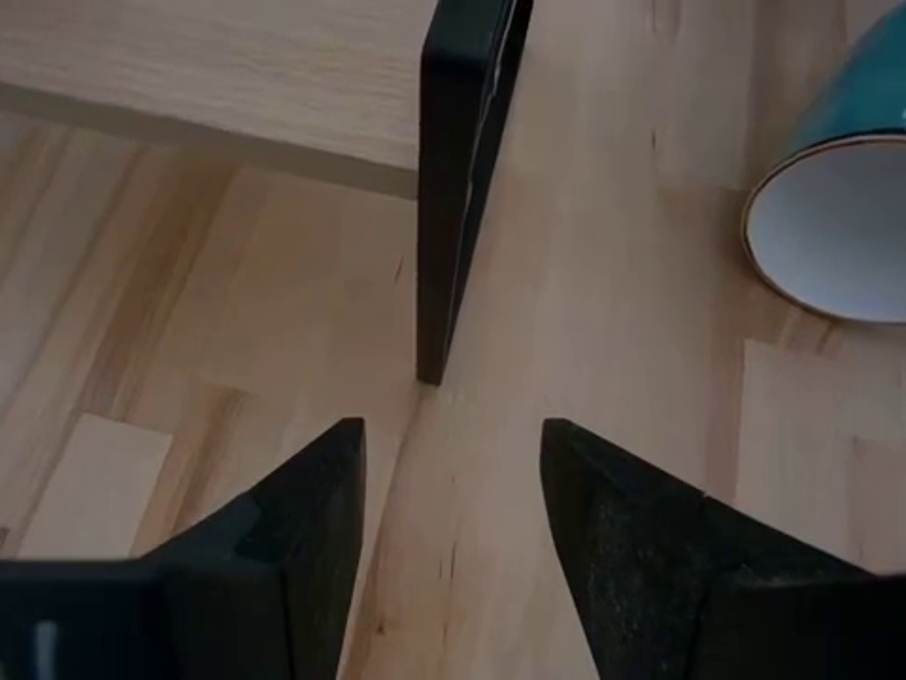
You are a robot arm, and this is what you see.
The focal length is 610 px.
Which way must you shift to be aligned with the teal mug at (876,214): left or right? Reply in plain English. From the hand's current position, the teal mug at (876,214) is to the right.
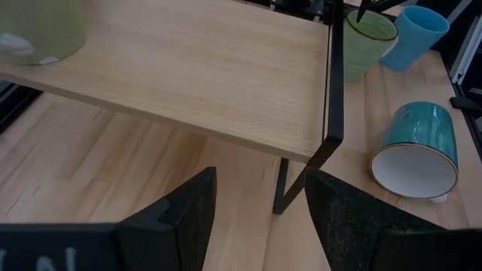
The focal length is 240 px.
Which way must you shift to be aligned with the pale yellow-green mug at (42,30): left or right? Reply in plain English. From the hand's current position, the pale yellow-green mug at (42,30) is to the left.
